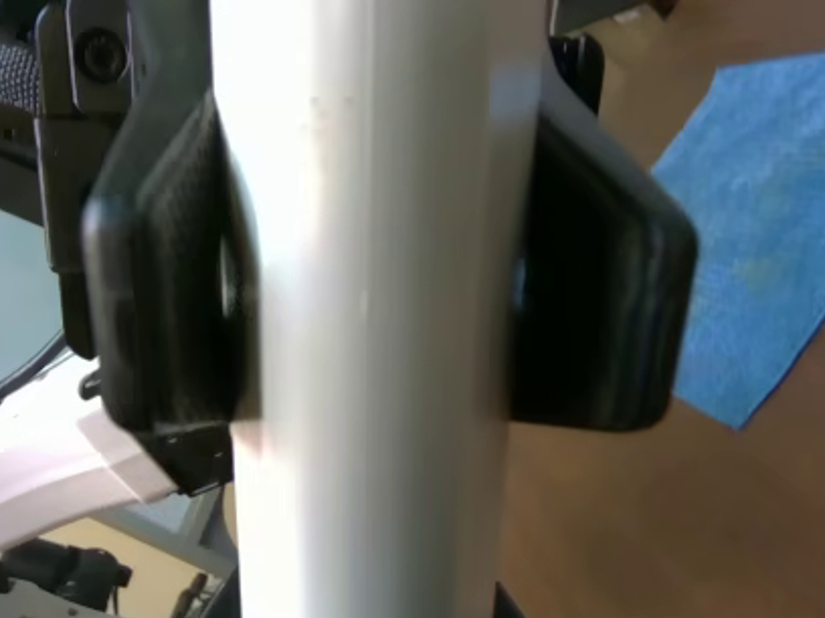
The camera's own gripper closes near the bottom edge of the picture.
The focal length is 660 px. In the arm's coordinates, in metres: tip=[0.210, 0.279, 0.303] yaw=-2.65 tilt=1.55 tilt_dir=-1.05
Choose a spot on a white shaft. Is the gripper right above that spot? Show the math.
White shaft: pixel (360, 503)
Spot straight below the gripper: below the image
Error right in the image: about 0.030 m
Error up in the image: about -0.020 m, ignoring height (the point only appears above the landing spot because of the viewpoint)
Image right, in the arm's axes = (cos(yaw), sin(yaw)) = (cos(-2.65), sin(-2.65)) = (-0.882, -0.472)
Image up, in the arm's axes = (-sin(yaw), cos(yaw)) = (0.472, -0.882)
Move = error right * image right + error up * image up = 0.030 * (-0.882, -0.472) + (-0.020) * (0.472, -0.882) = (-0.036, 0.003) m
New position = tip + move = (0.210, 0.279) + (-0.036, 0.003) = (0.174, 0.282) m
Length of the move = sqrt((-0.036)^2 + 0.003^2) = 0.036 m
Lined up (within 0.02 m)? 0.036 >= 0.02, so no
